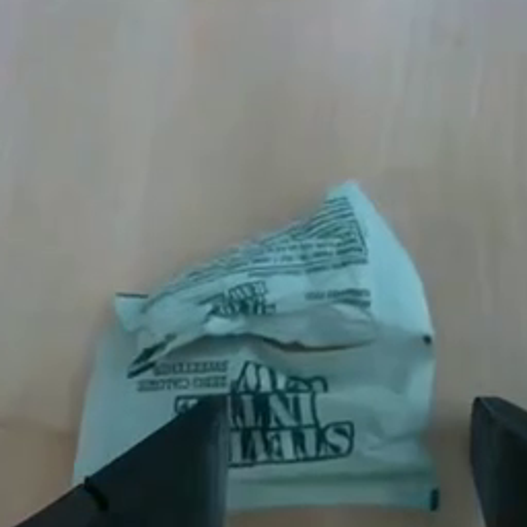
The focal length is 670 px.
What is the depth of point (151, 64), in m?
0.134
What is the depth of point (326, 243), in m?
0.111
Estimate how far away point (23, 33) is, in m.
0.141
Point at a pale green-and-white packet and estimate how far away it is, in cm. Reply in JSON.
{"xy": [264, 377], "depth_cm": 10.9}
